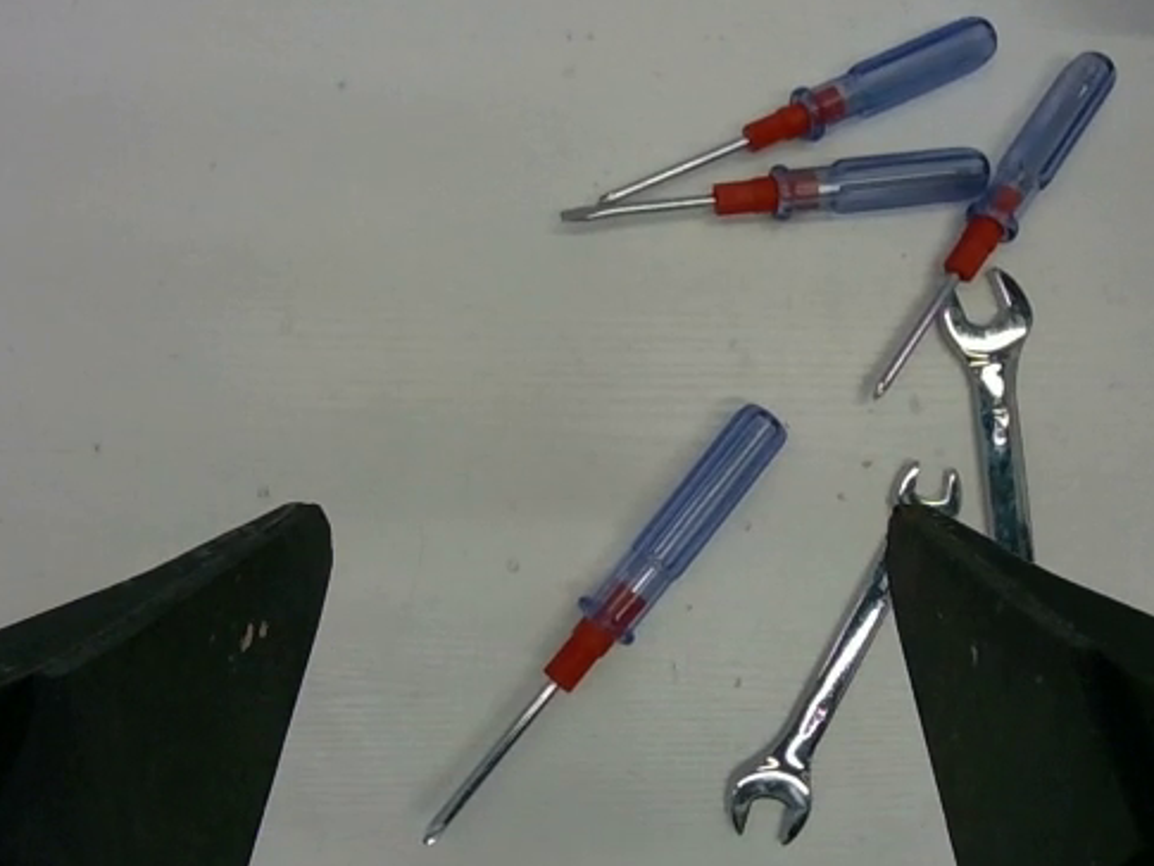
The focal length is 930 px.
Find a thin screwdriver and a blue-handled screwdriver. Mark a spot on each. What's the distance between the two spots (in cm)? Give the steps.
Thin screwdriver: pixel (1060, 117), depth ≈ 34.4 cm
Blue-handled screwdriver: pixel (945, 53), depth ≈ 34.4 cm
Offset across the image ≈ 4.9 cm
Depth offset = 34.4 - 34.4 = 0.0 cm
Total distance = √(offset across the image² + depth offset²) = √(4.9² + 0.0²) = 4.9 cm
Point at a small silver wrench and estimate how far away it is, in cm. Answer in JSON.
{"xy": [774, 772], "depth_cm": 32.8}
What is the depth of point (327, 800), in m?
0.322
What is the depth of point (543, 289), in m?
0.341
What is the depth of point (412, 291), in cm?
33.9
